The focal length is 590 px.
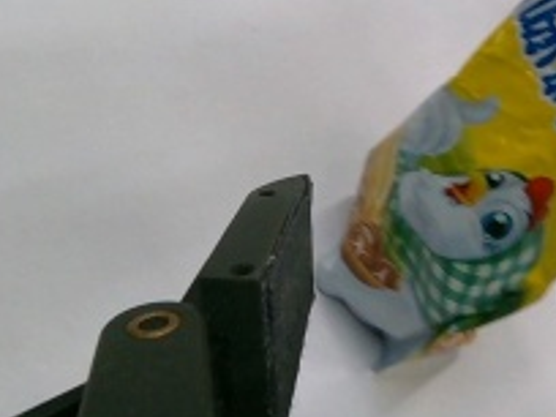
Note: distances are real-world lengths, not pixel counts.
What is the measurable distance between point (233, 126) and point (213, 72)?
0.095ft

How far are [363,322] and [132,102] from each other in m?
0.126

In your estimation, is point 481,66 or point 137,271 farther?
point 137,271

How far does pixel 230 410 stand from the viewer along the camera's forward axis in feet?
0.267

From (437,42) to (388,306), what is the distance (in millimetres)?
193

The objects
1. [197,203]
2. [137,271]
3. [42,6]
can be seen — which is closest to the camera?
[137,271]

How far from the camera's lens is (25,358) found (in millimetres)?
188

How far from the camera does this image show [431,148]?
0.620 ft

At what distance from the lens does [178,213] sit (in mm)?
227

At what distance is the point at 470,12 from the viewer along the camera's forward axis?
1.186 ft

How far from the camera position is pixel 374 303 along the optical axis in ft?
0.690

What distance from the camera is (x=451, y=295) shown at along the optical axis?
177 mm

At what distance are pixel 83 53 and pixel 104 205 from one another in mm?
69

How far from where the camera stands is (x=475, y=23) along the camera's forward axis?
1.173 feet

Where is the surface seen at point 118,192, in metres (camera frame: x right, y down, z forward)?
(-0.056, -0.006, 0.224)

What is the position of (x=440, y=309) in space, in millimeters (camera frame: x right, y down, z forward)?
(51, 32, 181)

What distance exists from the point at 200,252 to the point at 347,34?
154 millimetres

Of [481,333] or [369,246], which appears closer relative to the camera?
[369,246]

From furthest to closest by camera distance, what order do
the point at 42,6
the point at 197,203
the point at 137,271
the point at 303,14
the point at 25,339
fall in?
1. the point at 303,14
2. the point at 42,6
3. the point at 197,203
4. the point at 137,271
5. the point at 25,339

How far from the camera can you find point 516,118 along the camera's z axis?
0.173m

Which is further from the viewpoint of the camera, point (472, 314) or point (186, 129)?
point (186, 129)

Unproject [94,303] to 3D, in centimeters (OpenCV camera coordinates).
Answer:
(-5.8, 3.1, 20.2)

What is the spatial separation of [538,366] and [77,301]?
18.8 centimetres
